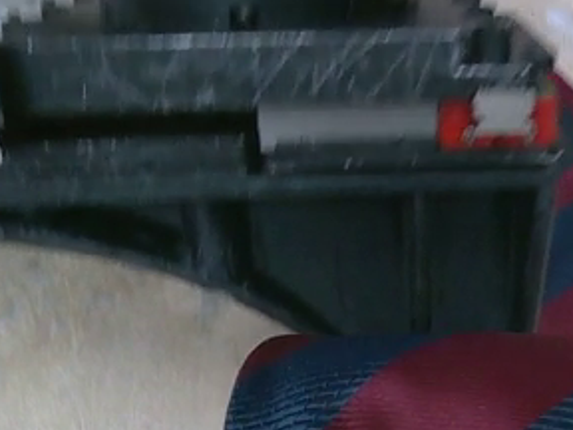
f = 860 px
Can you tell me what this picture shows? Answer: It is a blurry close-up of a scratched black plastic part with a grey strip and a small red piece, above a striped fabric item and a beige surface.
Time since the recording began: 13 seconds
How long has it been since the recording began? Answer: It has been 13 seconds since the recording began.
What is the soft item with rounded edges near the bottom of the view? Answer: A piece of striped fabric, possibly a necktie
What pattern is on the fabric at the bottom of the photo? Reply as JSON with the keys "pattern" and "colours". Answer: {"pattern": "diagonal stripes", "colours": ["dark red", "navy blue"]}
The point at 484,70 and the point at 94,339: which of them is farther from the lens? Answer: the point at 94,339
